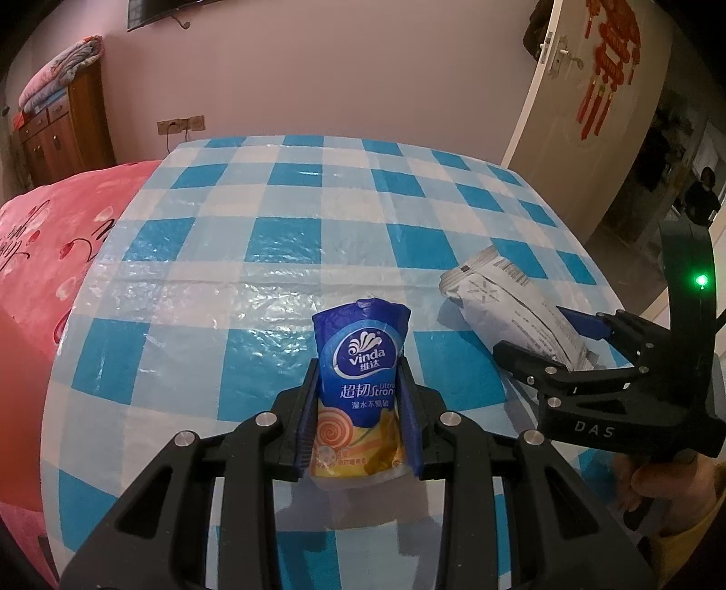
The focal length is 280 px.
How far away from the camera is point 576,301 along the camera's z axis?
0.231 m

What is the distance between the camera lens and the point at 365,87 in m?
1.048

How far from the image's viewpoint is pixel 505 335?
158 millimetres

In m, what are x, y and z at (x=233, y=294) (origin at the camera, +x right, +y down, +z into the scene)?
(-0.081, -0.001, 0.168)

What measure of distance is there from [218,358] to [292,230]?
119 mm

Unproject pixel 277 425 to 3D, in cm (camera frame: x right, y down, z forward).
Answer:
(-2.4, 3.8, 7.4)

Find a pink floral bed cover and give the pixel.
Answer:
(41, 245)

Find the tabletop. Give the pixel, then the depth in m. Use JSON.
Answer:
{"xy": [318, 218], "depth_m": 0.231}

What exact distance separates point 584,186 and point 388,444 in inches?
66.16

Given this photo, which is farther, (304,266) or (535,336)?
(304,266)

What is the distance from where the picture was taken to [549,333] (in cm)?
15.2

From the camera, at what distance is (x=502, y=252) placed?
25.2 centimetres

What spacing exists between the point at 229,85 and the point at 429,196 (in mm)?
1388

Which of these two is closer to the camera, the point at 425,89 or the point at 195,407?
the point at 195,407

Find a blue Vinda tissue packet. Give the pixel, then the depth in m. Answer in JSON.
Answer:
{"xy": [361, 363], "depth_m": 0.103}

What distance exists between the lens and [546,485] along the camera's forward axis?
4.4 centimetres

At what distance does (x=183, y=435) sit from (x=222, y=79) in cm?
157.8

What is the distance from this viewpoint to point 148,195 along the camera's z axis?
8.77 inches

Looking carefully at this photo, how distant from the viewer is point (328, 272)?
194mm

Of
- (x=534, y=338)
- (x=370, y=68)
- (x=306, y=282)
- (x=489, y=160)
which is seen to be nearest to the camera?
(x=534, y=338)
